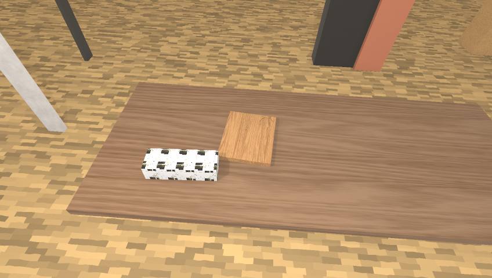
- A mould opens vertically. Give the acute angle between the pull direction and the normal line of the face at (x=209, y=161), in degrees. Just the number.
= 0
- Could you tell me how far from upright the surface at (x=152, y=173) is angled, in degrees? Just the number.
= 0
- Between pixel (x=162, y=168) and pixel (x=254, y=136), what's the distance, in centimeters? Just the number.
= 31.4
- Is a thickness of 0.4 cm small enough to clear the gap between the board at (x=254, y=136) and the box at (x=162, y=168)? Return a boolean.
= True
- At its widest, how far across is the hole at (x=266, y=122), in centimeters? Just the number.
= 4.9
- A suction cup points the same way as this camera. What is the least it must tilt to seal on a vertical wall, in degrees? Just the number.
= 48
